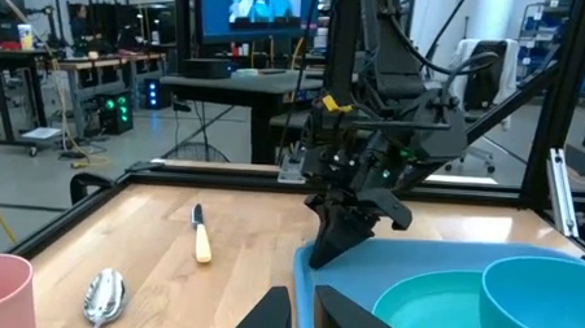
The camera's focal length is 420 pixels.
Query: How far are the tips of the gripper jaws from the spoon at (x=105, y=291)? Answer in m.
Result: 0.359
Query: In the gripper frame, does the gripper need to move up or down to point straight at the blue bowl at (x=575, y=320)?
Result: down
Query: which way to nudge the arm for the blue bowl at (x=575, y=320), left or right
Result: right
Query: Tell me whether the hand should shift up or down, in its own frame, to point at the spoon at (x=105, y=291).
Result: down
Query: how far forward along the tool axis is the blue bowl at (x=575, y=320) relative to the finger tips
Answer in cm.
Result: 21.6
